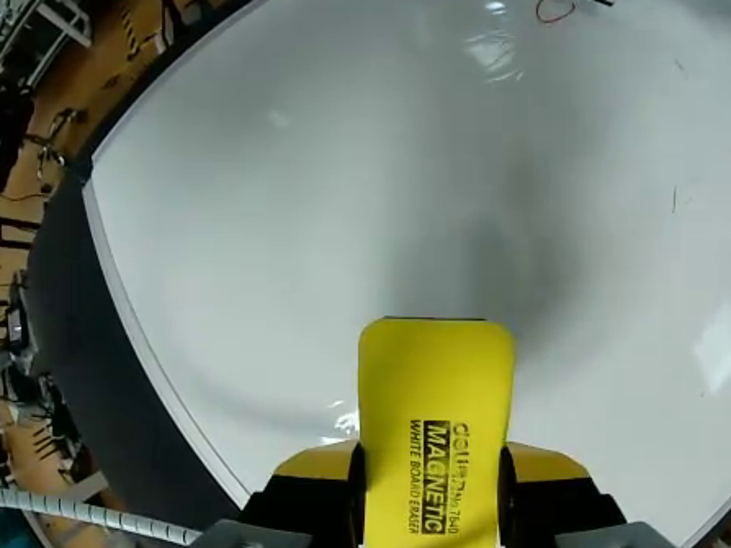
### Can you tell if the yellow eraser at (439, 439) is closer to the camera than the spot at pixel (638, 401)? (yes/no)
yes

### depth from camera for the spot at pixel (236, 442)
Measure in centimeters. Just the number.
18.7

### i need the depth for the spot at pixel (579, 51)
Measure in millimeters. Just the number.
161

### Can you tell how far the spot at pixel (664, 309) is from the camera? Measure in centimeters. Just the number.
14.4

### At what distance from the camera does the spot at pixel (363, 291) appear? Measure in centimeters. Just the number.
17.7

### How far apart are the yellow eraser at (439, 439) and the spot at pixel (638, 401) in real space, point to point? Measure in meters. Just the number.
0.145

